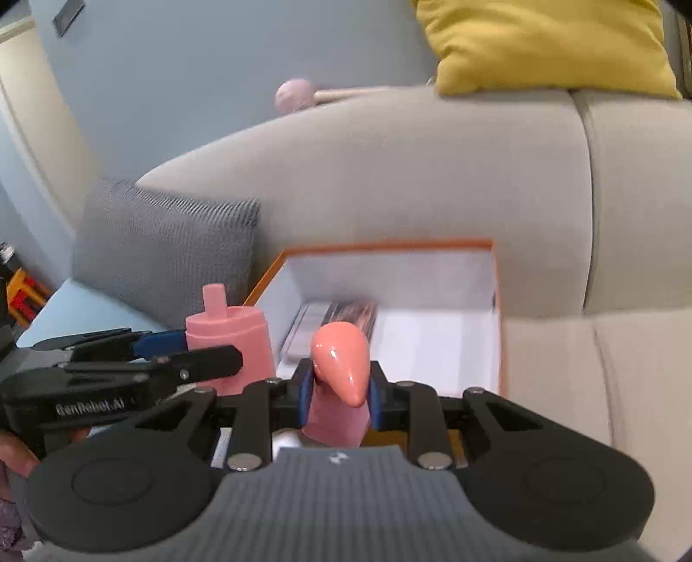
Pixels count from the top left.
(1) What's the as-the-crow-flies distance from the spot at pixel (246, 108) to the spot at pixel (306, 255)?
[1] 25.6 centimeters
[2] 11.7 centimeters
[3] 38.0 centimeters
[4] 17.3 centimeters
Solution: [3]
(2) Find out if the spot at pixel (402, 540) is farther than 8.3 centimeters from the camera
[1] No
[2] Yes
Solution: [1]
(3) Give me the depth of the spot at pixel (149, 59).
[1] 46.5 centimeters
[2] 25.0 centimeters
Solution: [1]
